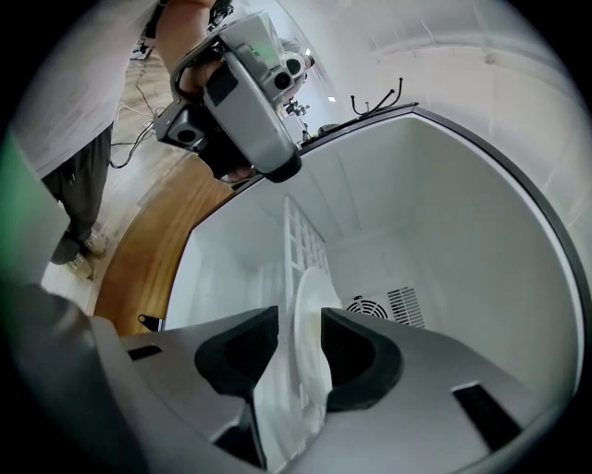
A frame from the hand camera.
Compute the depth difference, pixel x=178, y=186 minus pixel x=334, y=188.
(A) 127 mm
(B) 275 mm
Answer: A
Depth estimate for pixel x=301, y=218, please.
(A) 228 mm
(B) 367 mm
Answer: A
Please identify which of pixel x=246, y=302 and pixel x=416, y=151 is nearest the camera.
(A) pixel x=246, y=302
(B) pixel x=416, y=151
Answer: B
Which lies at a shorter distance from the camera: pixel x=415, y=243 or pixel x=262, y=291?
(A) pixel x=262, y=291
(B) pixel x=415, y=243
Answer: B
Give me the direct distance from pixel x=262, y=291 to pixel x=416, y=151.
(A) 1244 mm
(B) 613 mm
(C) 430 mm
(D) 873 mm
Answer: C
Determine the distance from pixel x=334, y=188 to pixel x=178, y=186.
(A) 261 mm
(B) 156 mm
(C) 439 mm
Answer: C
